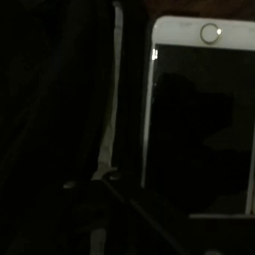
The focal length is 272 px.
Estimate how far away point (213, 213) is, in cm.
16.0
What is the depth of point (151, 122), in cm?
15.0
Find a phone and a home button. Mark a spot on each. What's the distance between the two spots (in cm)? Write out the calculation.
Phone: at (205, 122), depth ≈ 15.0 cm
Home button: at (210, 33), depth ≈ 14.0 cm
Gap across the image ≈ 4.5 cm
Depth gap = 15.0 − 14.0 = 1.0 cm
Distance = √(gap across the image² + depth gap²) = √(4.5² + 1.0²) = 4.6 cm
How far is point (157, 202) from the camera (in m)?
0.094
